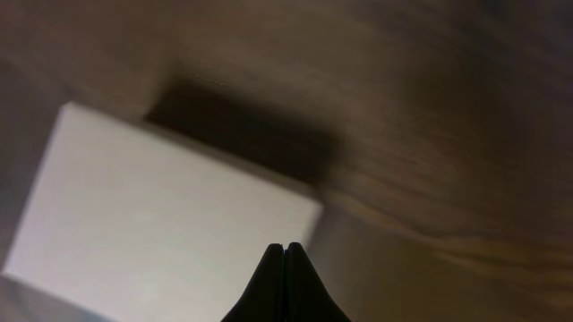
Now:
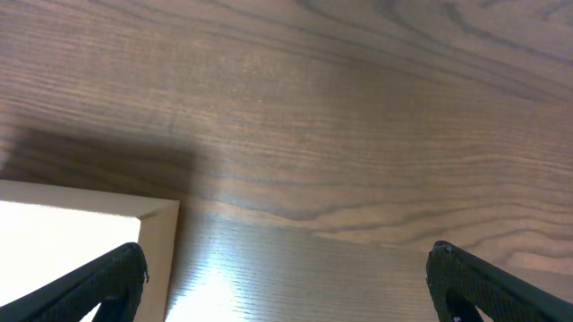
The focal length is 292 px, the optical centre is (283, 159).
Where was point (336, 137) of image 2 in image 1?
[484, 159]
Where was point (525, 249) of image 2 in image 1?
out of view
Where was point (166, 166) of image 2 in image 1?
[305, 147]
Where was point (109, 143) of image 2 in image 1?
[254, 111]
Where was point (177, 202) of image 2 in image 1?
[310, 186]
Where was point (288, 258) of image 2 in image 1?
[403, 268]
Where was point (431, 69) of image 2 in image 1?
out of view
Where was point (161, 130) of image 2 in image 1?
[308, 109]
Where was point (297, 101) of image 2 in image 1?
[454, 112]
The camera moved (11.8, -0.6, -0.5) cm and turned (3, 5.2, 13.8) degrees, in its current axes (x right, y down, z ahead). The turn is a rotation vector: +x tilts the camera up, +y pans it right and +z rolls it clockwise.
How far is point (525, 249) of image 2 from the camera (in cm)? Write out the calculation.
Same point in image 1: out of view, so can't triangulate
Depth by eye ≈ 32.5 cm
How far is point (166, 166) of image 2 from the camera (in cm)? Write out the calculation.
Same point in image 1: (305, 147)
Lens distortion: small
Without the rotation = (305, 147) rotated by (-3, -5.2, -13.8) degrees = (277, 160)
Parallax in x = 277 - 166 = 111 px
Pixels from centre = 277 - 283 = -6 px
Depth = (focal length · move right - pixels from centre · move ahead) / parallax = (292 · 11.8 - (-6) · (-0.5)) / 111 = (3445.6 - 3) / 111 = 3442.6 / 111 = 31.0 cm
